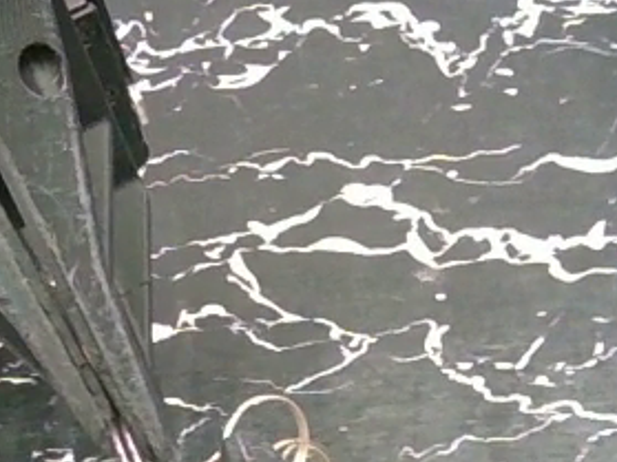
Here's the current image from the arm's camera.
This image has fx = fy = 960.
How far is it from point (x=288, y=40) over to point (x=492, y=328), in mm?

Estimated: 176 mm.

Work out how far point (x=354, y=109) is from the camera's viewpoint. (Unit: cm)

About 45.6 cm from the camera.

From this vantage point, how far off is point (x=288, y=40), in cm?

It's 47.9 cm away.

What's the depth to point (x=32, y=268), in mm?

Around 176 mm.

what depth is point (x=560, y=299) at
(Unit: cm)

40.2 cm, roughly.

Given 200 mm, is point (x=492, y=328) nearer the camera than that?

no

